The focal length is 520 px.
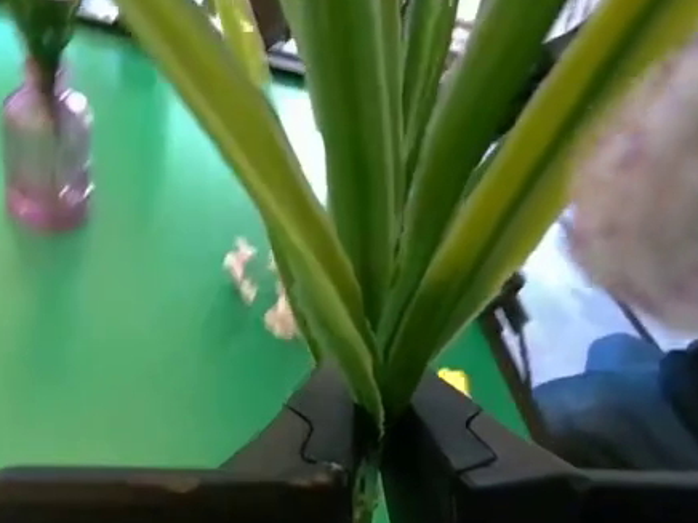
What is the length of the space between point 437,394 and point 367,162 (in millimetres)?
36

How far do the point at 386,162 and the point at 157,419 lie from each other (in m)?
0.306

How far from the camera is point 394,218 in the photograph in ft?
0.260

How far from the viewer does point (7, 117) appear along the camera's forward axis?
1.164ft

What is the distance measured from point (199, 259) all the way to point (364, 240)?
38.3cm

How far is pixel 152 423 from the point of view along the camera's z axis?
1.063 ft

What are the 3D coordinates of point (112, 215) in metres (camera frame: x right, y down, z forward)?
(-0.205, -0.040, 0.437)

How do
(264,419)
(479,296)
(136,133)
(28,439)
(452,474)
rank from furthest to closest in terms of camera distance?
(136,133)
(264,419)
(28,439)
(479,296)
(452,474)

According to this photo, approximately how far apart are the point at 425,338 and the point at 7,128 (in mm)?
395

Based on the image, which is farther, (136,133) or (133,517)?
(136,133)

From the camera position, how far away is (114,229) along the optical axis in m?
0.426

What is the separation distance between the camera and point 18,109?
1.151 ft

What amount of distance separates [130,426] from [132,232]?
17.9cm

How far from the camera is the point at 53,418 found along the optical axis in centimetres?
30.1

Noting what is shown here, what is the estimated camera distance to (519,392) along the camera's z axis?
46.0 cm

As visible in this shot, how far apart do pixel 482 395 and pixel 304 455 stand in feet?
1.365

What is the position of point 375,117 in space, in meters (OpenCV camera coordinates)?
(0.004, -0.020, 0.074)

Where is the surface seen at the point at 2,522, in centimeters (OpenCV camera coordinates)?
(-2.4, 1.8, 3.4)

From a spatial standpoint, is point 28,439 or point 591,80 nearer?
point 591,80

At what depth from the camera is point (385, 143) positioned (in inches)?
2.97

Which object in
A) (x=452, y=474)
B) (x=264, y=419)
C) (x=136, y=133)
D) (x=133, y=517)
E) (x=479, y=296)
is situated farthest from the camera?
(x=136, y=133)

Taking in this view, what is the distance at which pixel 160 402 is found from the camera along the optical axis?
336 millimetres

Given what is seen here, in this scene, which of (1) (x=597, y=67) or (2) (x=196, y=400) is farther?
(2) (x=196, y=400)
